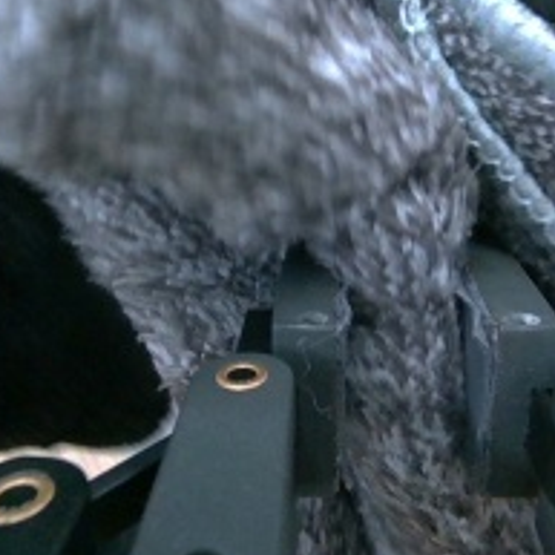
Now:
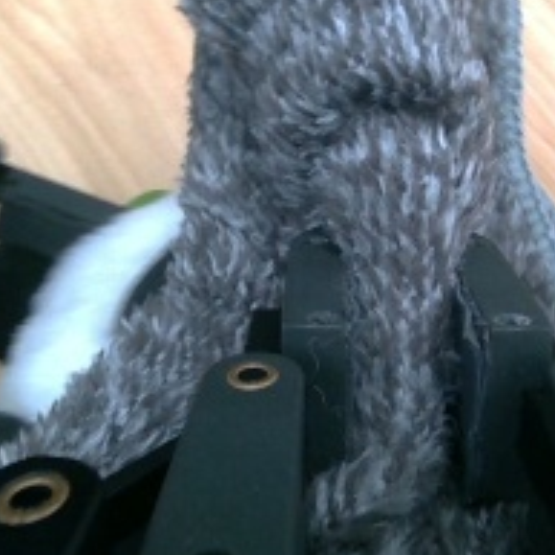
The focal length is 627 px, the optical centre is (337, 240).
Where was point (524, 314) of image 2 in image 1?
on the gripper
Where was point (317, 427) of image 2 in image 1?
on the gripper
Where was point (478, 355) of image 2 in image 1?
on the gripper
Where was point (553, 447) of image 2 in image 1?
on the gripper
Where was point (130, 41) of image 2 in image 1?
out of view
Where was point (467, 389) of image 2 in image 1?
on the gripper
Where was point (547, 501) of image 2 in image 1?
on the gripper
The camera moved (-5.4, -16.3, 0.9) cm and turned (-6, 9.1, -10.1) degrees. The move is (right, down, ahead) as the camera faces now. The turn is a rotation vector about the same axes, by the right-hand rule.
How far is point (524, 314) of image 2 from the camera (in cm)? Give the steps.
In image 1: it moves with the camera, so can't triangulate
Depth by eye ≈ 7.8 cm
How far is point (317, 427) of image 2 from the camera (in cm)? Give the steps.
In image 1: it moves with the camera, so can't triangulate
Depth by eye ≈ 7.8 cm
